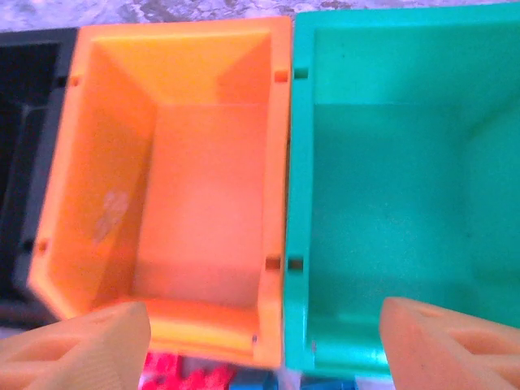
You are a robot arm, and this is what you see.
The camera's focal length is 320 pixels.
Suppose the yellow-orange bin at (171,187) gets flicked horizontally so it leaves the picture as soon as possible. Does it go left or right?
Answer:
left
If the yellow-orange bin at (171,187) were pushed to the left in the image, would it end up nearer the photo's centre?
Answer:
no
